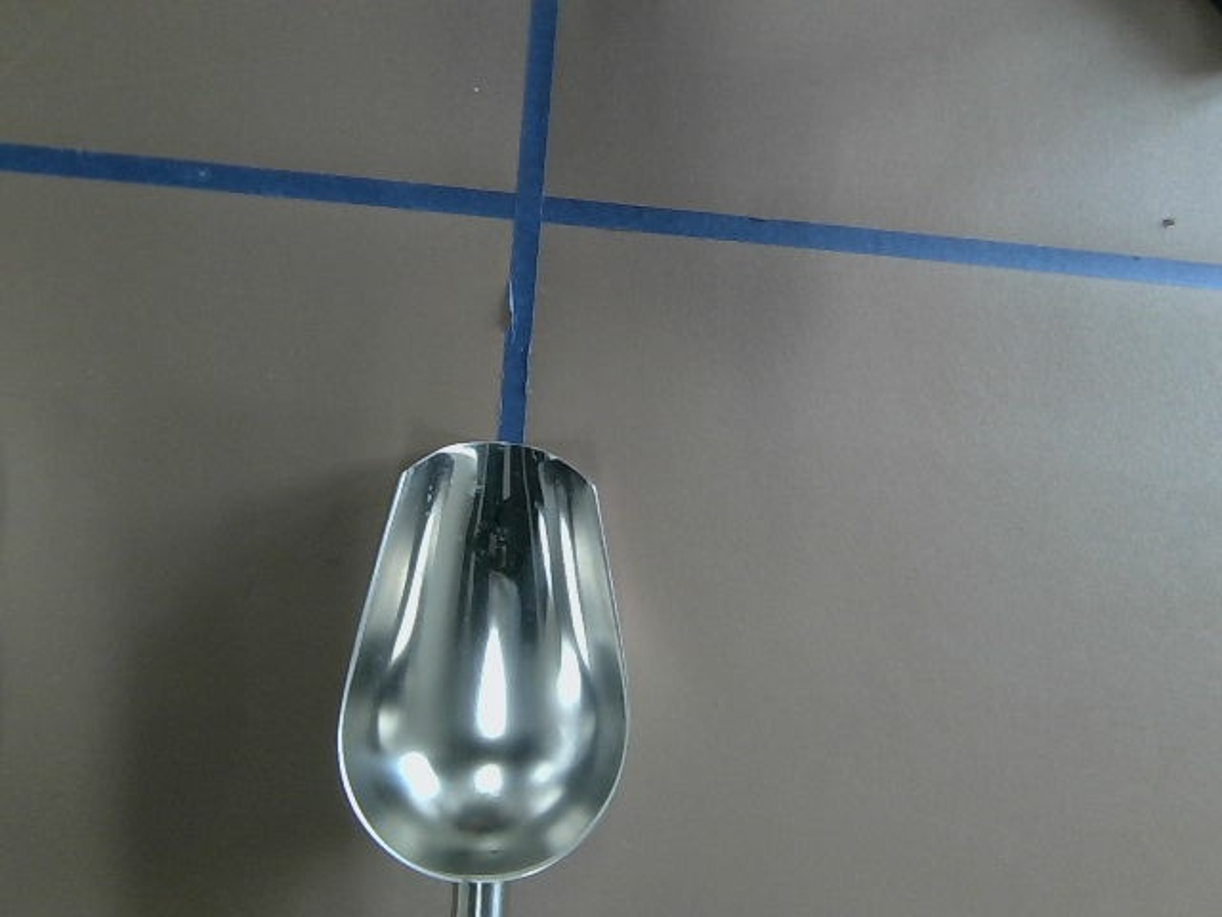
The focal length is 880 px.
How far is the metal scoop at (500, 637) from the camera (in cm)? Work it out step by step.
Actual span: about 15.0 cm
Edges: (452, 881), (538, 452)
Span in pixels = sqrt((538 - 452)^2 + (881 - 452)^2) = 438 px
Depth = focal length * actual span / span in pixels = 880 * 15.0 / 438 = 30.1 cm
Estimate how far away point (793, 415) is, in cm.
34.7
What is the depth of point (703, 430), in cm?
34.3
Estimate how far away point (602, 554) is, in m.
0.329
